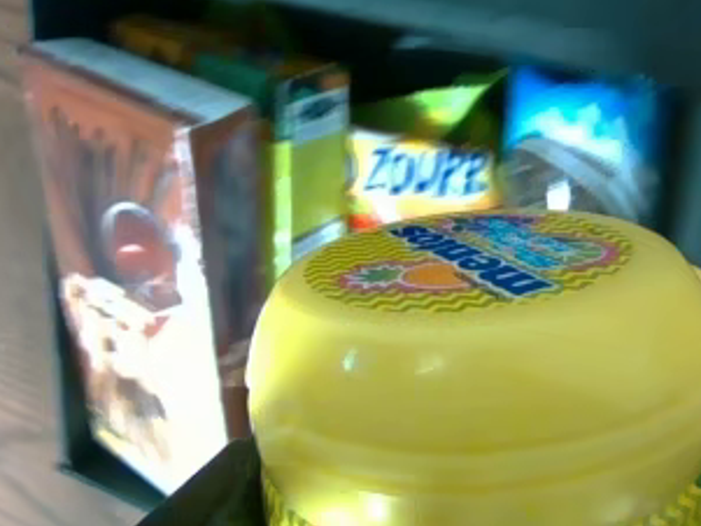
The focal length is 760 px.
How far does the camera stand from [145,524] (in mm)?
76

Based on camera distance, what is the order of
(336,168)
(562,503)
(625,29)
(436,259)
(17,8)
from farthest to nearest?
1. (17,8)
2. (336,168)
3. (625,29)
4. (436,259)
5. (562,503)

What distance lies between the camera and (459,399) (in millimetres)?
70

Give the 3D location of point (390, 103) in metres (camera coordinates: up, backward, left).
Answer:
(0.049, -0.229, -0.012)

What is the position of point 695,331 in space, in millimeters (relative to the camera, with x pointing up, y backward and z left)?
(-8, -77, -37)

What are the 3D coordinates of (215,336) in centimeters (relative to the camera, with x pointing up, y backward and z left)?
(-2.0, -21.7, 3.5)

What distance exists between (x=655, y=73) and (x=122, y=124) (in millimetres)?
130

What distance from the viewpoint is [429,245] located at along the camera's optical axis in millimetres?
98

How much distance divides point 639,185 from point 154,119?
0.404 ft

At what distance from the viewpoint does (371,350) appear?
0.245ft

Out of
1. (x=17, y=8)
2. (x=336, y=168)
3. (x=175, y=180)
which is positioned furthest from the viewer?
(x=17, y=8)

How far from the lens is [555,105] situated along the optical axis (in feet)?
0.619

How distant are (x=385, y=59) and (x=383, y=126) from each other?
0.101ft

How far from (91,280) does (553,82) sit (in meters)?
0.144

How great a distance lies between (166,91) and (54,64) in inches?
1.52

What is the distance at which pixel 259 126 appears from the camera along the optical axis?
0.200 m

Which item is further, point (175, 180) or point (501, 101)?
point (501, 101)

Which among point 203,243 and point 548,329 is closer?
point 548,329

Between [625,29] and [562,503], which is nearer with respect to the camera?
[562,503]

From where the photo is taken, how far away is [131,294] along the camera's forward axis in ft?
0.734

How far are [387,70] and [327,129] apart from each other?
0.043 metres

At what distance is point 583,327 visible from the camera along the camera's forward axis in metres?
0.072

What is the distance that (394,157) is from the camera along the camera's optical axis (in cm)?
22.5
